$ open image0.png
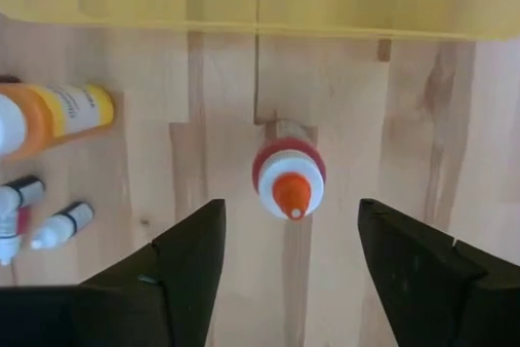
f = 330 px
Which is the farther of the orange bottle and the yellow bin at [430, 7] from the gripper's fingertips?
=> The yellow bin
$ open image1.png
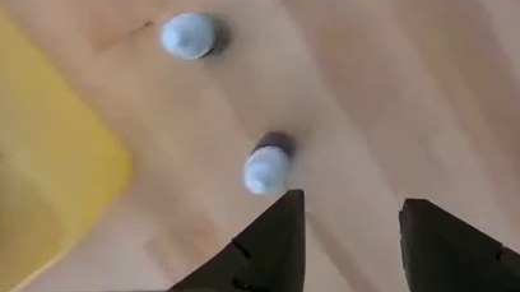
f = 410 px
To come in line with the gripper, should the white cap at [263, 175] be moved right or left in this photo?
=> Right
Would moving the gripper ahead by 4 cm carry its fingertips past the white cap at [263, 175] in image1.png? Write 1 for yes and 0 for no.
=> 0
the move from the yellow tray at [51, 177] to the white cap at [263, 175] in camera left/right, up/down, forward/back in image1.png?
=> Right: 11.9 cm, up: 0.5 cm, back: 4.3 cm
